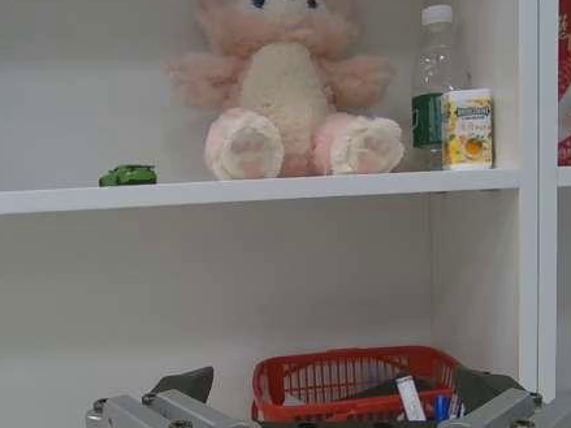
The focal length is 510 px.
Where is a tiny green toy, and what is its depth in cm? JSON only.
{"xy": [125, 174], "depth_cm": 50.4}
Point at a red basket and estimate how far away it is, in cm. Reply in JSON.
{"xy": [319, 381], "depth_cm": 71.1}
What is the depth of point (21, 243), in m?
0.66
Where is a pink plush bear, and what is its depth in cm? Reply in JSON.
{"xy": [277, 24], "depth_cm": 55.7}
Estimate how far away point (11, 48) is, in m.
0.63
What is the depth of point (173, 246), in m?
0.68
